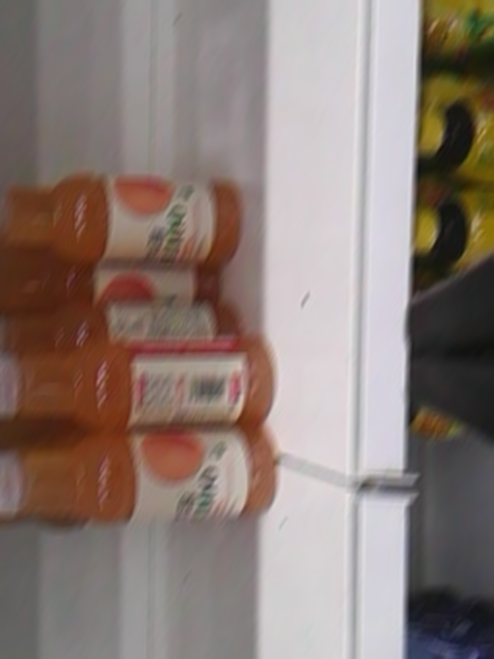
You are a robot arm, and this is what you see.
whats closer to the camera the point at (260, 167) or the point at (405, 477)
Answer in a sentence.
It looks like the point at (405, 477) is nearer.

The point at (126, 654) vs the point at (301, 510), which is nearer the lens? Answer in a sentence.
That's the point at (301, 510).

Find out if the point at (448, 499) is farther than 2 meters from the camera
no

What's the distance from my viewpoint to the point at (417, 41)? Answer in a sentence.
It's roughly 0.573 meters from the lens.

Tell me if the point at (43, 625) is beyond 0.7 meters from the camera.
yes

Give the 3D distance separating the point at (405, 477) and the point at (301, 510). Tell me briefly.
About 0.095 meters, straight-line.

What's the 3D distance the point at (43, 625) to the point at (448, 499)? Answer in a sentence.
I get 0.420 meters.

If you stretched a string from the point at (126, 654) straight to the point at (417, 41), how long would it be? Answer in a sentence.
I'd say 0.594 meters.

